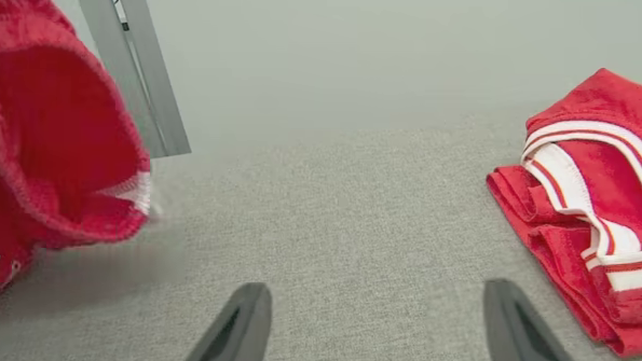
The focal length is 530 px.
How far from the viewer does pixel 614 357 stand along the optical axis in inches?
8.80

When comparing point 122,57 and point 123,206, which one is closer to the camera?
point 123,206

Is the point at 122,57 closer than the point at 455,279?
No

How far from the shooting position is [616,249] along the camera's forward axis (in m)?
0.237

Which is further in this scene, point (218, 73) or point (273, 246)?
point (218, 73)

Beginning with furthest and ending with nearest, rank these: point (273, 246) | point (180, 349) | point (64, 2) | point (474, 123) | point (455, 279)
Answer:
point (64, 2) → point (474, 123) → point (273, 246) → point (455, 279) → point (180, 349)

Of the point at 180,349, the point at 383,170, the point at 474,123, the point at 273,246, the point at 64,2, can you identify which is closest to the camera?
the point at 180,349

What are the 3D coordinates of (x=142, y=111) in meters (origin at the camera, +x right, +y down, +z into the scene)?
(-0.244, -0.092, 0.769)

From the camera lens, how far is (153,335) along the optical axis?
0.267m

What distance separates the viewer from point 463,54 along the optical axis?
0.763 meters

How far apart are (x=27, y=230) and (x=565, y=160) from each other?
1.002 ft

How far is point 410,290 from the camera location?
0.275 m

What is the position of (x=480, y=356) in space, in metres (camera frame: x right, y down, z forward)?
(0.073, 0.081, 0.233)

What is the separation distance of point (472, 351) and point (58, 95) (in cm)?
22.2

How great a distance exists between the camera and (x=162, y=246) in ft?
1.103

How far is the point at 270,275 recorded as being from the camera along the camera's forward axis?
0.297m

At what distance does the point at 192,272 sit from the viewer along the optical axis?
0.309m

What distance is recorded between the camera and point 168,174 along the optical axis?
1.455 feet

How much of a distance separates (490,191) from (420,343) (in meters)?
0.147

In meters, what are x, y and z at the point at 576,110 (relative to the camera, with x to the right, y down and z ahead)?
(0.162, -0.044, 0.337)

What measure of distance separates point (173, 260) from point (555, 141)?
0.809 ft

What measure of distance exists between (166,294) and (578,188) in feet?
0.793

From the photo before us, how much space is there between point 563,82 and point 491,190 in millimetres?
526
